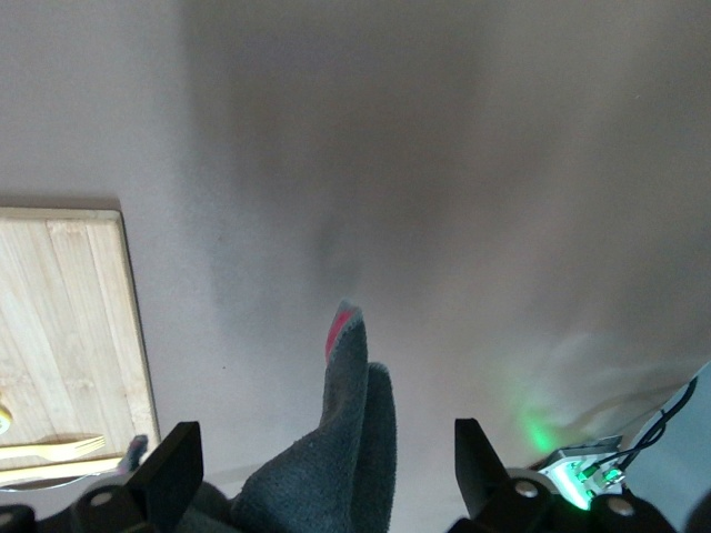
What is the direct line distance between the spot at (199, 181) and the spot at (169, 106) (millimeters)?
Somewhere around 53 millimeters.
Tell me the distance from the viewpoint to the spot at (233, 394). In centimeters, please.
Depth: 45.2 centimeters.
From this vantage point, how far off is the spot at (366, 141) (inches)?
It's about 12.2 inches away.
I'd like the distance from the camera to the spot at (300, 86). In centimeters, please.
Estimated at 27.4 centimeters.
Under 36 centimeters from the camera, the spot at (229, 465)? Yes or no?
No
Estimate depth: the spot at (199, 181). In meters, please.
It's about 0.298 meters away.
